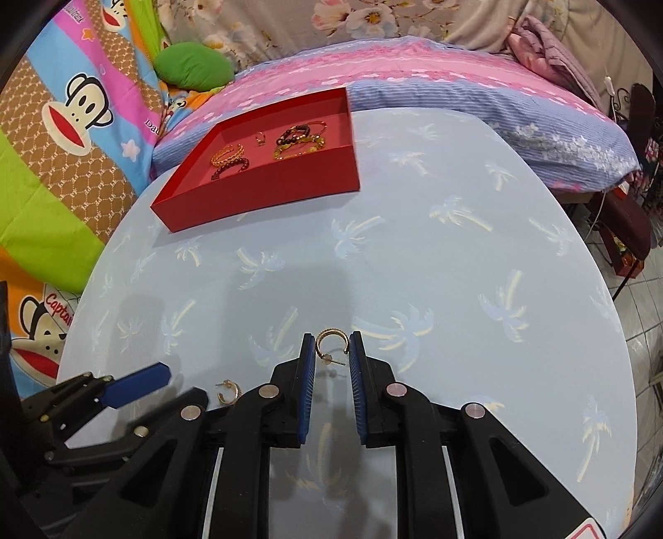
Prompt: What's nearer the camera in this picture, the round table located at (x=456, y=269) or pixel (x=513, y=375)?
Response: Pixel (x=513, y=375).

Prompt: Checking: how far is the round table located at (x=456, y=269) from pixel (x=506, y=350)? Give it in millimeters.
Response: 67 millimetres.

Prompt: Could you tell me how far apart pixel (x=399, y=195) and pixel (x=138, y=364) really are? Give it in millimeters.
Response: 292 millimetres.

